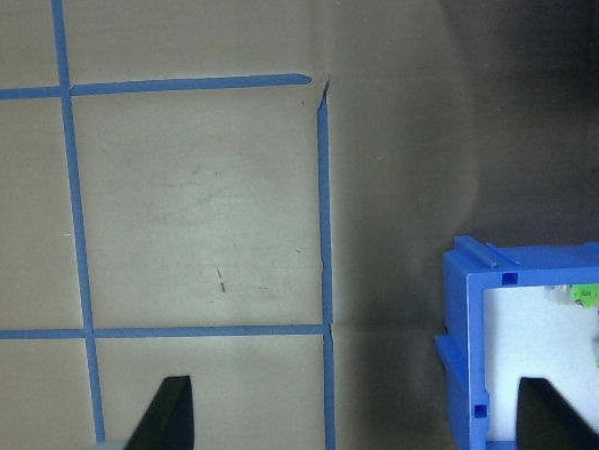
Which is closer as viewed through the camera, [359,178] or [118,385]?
[359,178]

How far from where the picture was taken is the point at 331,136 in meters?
0.478

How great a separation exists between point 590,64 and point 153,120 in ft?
1.279

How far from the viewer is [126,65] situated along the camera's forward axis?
1.579 feet

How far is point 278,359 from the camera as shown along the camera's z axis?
51.9 cm

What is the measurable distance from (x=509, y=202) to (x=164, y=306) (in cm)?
33.9

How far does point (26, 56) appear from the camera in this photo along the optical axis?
48.6 centimetres

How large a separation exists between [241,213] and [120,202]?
0.383 feet

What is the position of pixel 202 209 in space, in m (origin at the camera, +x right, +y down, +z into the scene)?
(-0.092, -0.015, 0.499)

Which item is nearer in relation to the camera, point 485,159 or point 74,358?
point 485,159

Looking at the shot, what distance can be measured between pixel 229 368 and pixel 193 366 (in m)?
0.037

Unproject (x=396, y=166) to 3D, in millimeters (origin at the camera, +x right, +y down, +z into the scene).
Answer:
(88, -53, 479)

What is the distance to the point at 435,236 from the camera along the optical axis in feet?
1.597

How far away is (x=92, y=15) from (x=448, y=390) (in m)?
0.477

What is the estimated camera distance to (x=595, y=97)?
0.456m

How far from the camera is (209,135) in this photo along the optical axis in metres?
0.487

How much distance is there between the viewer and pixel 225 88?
0.478 metres

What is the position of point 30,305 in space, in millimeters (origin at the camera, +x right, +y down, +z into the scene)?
(-268, 80, 528)

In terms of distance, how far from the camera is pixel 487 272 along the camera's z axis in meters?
0.358

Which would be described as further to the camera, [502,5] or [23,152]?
[23,152]

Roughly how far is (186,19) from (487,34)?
26.5 cm
